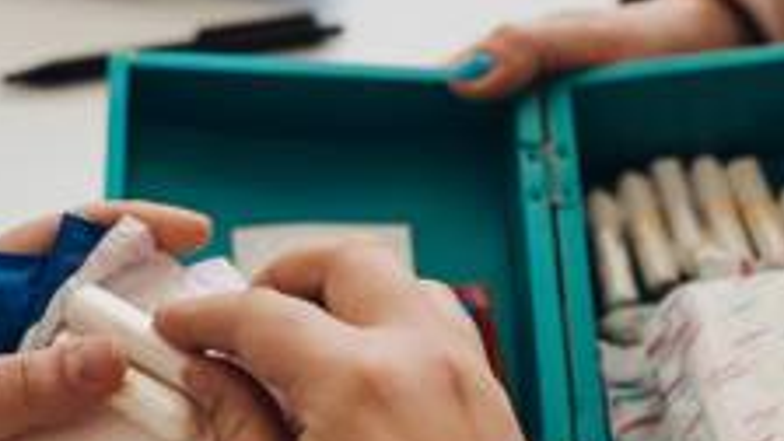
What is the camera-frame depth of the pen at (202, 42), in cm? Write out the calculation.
Opposite edges: (3, 79), (338, 25)
Actual size parallel to the image plane ≈ 14.3 cm
Apparent size = √((338 − 3)² + (79 − 25)²) = 339 px
Focal length ≈ 1850 px
Depth = focal length × actual size / apparent size = 1850 × 14.3 / 339 = 78.0 cm
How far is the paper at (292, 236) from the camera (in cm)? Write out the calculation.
Opposite edges: (230, 252), (414, 242)
Actual size parallel to the image plane ≈ 6.9 cm
Apparent size = √((414 − 230)² + (252 − 242)²) = 184 px
Depth = focal length × actual size / apparent size = 1850 × 6.9 / 184 = 69.4 cm
